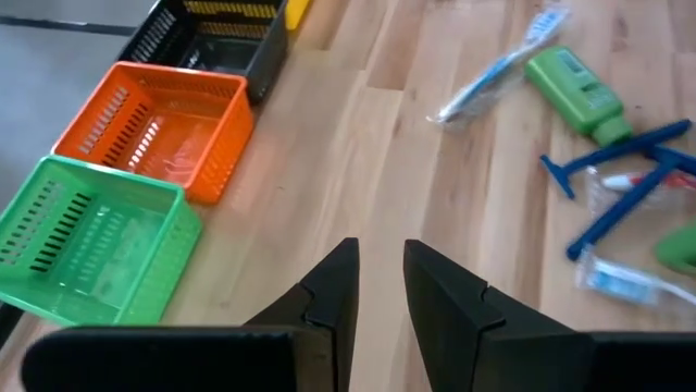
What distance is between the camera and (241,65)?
39.2 cm

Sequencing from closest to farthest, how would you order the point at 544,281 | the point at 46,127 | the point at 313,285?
the point at 313,285 → the point at 544,281 → the point at 46,127

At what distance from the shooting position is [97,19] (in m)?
2.092

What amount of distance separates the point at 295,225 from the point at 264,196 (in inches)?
1.69

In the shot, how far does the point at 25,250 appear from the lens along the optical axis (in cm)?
29.4

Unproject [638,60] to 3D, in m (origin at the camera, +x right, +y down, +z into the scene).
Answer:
(0.256, -0.123, 0.310)

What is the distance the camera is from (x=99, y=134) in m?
0.334

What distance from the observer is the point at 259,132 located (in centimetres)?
35.0

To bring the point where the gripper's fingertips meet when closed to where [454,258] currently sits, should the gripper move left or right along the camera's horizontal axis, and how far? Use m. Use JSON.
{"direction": "right", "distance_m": 0.068}

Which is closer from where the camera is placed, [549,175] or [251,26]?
[549,175]

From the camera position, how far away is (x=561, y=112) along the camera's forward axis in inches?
11.40

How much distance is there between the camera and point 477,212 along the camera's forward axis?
0.276 m

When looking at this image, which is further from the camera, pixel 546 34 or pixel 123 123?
pixel 123 123

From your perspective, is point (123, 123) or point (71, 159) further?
point (123, 123)

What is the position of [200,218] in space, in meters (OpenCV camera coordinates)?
(-0.135, 0.017, 0.318)

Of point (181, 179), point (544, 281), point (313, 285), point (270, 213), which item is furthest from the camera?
point (181, 179)

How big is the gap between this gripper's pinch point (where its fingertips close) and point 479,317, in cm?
5.0

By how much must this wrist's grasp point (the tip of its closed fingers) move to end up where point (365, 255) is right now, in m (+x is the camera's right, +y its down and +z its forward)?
(0.002, 0.025, 0.168)

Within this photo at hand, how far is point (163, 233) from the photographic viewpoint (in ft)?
0.827

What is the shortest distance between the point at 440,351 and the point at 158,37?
17.29 inches

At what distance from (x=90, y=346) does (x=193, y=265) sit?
0.948 ft

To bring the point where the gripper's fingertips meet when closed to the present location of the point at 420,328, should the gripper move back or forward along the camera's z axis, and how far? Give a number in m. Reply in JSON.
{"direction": "back", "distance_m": 0.021}

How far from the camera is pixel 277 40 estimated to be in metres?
0.355

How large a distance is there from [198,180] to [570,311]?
285 millimetres

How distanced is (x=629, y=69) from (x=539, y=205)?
0.161 m

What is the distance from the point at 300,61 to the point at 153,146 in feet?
0.583

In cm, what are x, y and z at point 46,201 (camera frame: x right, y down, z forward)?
(-26.3, 0.2, 30.2)
